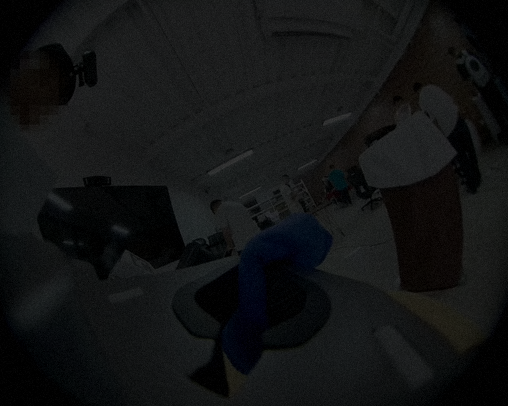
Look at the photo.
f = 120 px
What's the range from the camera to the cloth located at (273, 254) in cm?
8
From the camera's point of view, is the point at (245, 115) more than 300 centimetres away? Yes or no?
no
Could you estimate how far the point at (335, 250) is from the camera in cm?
168
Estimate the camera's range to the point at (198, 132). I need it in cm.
199
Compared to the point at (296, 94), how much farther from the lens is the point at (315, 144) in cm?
258
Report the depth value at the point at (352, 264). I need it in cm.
116
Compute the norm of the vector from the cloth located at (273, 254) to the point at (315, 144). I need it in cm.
576
